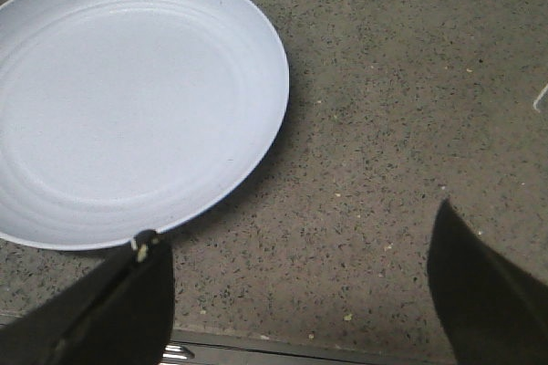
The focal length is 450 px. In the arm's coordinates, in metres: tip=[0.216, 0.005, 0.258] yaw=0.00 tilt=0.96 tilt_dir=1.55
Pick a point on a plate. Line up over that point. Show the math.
Plate: pixel (144, 73)
Going straight down, the gripper lands at: (295, 355)
Error right in the picture: about -0.108 m
Error up in the picture: about 0.189 m
Picture right, in the arm's axes = (cos(yaw), sin(yaw)) = (cos(0.00), sin(0.00)) = (1.000, 0.000)
Picture up, in the arm's axes = (-sin(yaw), cos(yaw)) = (0.000, 1.000)
Move = error right * picture right + error up * picture up = -0.108 * (1.000, 0.000) + 0.189 * (0.000, 1.000) = (-0.108, 0.189) m
Target = tip + move = (0.216, 0.005) + (-0.108, 0.189) = (0.108, 0.194) m
Length of the move = sqrt((-0.108)^2 + 0.189^2) = 0.218 m
Lined up before moving (within 0.02 m)? 0.218 >= 0.02, so no
